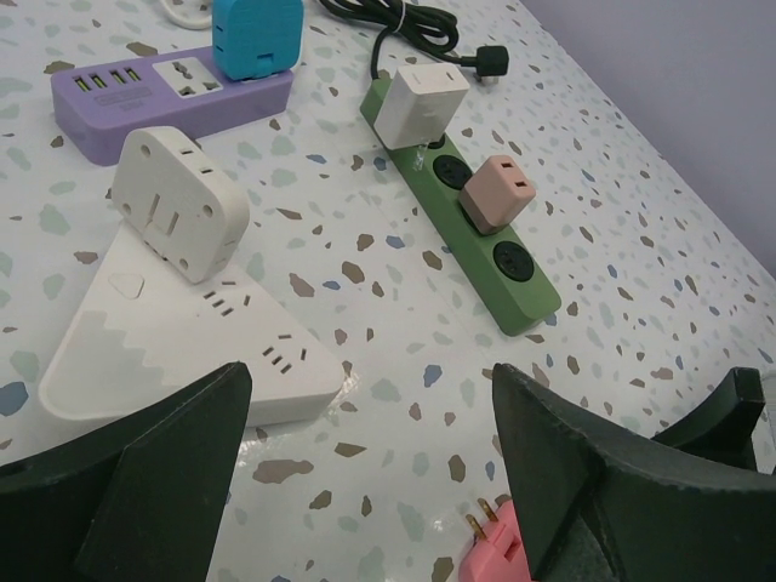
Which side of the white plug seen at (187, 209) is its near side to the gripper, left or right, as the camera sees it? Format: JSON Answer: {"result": "right"}
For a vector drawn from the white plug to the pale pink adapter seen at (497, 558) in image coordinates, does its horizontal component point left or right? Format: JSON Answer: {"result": "right"}
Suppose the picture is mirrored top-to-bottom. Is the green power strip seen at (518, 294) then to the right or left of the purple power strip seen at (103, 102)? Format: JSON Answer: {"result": "right"}
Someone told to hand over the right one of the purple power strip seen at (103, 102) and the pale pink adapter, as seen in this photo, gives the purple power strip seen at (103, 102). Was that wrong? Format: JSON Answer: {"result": "yes"}
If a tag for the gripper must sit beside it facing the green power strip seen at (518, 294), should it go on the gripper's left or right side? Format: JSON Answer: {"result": "right"}
